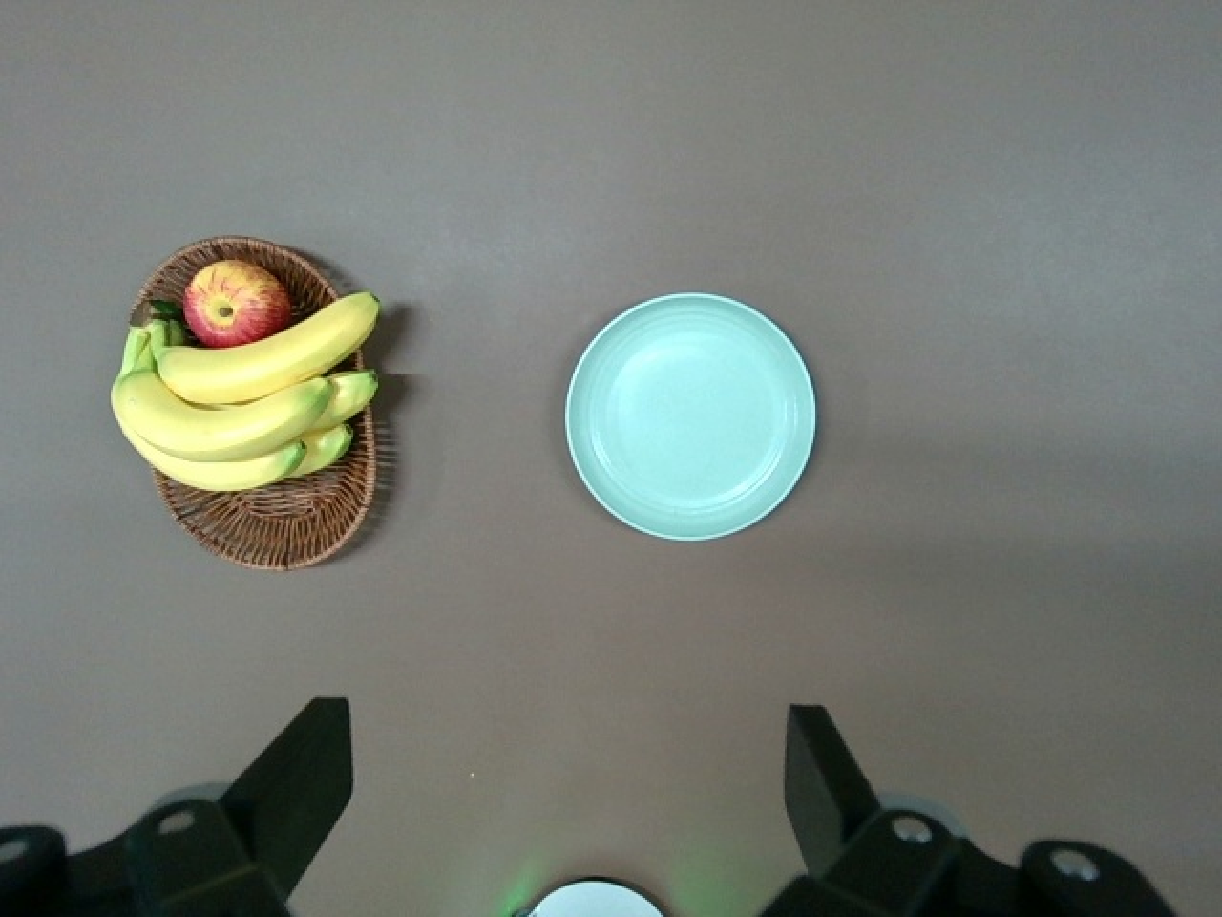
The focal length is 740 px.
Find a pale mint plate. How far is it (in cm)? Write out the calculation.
Pixel: (690, 411)
Edge pixels: (566, 416), (814, 416)
Apparent size = 814 − 566 = 248 px
Physical size ≈ 19.9 cm
Distance = focal length × physical size ÷ apparent size = 740 × 19.9 ÷ 248 = 59.4 cm
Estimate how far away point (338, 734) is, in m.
0.144
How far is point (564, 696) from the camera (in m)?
0.675
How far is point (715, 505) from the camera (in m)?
0.620
